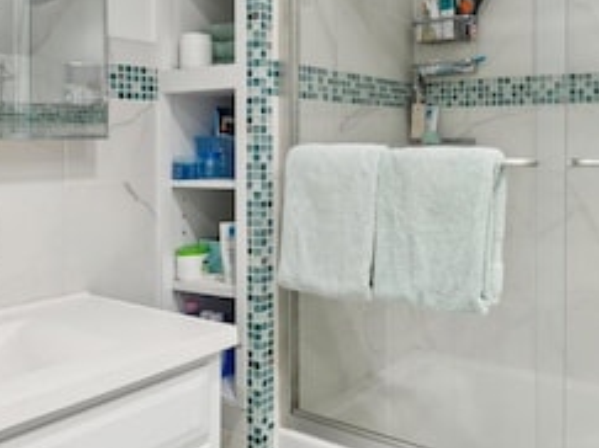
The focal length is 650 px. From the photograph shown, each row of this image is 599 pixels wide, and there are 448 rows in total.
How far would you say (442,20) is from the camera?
1795 mm

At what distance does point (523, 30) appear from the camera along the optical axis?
60.5 inches

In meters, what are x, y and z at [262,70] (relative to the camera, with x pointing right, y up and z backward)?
(-0.08, 0.39, -1.59)

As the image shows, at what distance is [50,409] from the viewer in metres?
1.10

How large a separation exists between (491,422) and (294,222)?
0.67 meters

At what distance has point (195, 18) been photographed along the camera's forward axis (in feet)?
6.07

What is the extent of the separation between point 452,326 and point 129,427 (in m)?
0.88

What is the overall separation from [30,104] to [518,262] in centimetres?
119

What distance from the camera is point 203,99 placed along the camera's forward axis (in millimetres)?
1875

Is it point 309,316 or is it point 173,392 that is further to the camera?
point 309,316

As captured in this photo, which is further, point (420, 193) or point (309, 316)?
point (309, 316)

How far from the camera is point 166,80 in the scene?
1.78 meters

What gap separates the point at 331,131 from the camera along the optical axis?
5.63ft

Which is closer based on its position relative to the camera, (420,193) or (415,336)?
(420,193)

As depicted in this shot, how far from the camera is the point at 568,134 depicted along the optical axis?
1.47 metres

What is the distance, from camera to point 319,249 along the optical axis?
158cm

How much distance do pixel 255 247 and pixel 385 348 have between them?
1.48ft

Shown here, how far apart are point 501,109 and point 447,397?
0.76 m

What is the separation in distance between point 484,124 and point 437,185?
14.6 inches

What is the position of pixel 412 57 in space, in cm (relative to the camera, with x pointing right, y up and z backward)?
(34, 49, -184)

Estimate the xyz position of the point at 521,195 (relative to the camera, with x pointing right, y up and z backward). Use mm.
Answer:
(541, 71, -1509)
